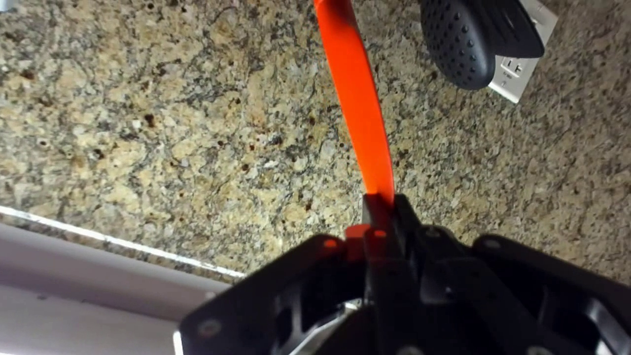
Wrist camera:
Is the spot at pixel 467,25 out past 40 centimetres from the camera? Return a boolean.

False

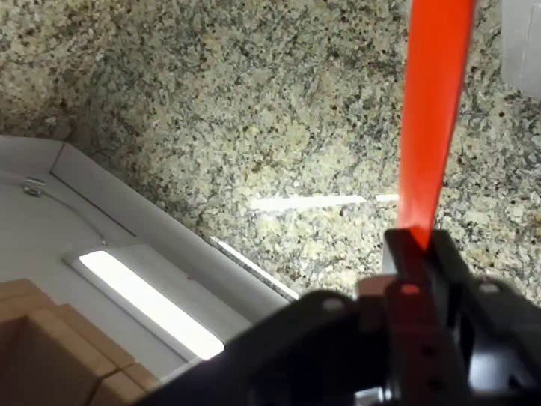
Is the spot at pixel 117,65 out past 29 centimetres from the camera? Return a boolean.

True

